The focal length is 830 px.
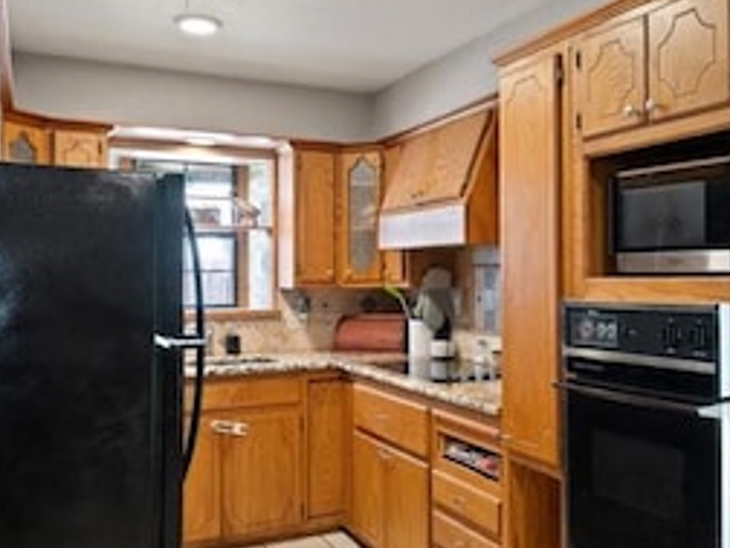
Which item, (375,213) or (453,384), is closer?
(453,384)

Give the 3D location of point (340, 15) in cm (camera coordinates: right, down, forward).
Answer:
(-9, -111, 364)

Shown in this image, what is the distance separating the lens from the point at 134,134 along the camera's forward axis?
4.71 m

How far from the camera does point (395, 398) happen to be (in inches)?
151

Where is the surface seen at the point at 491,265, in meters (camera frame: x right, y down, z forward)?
(0.68, -0.04, 4.31)

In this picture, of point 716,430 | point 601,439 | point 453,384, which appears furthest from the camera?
point 453,384

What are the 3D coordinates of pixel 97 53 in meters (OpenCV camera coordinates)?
(-1.32, -1.10, 4.35)

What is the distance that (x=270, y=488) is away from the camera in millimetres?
4312

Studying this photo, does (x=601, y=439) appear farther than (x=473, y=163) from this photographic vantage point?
No

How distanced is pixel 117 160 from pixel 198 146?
454 millimetres

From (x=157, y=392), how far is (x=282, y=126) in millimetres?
2687

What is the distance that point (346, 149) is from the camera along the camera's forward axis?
4.94m

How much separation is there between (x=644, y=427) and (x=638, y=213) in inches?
23.7

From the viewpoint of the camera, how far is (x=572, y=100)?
2450 mm

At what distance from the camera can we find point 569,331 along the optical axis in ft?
7.74

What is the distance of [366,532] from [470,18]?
253cm

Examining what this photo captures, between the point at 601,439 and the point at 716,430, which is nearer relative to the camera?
the point at 716,430

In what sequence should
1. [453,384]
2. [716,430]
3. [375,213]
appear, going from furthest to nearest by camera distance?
[375,213] → [453,384] → [716,430]

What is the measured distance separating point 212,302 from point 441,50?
2.04 m

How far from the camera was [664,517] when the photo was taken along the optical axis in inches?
78.9

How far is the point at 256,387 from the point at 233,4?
185 centimetres

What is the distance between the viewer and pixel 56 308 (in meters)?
2.41

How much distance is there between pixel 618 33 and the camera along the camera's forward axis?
2.24 m
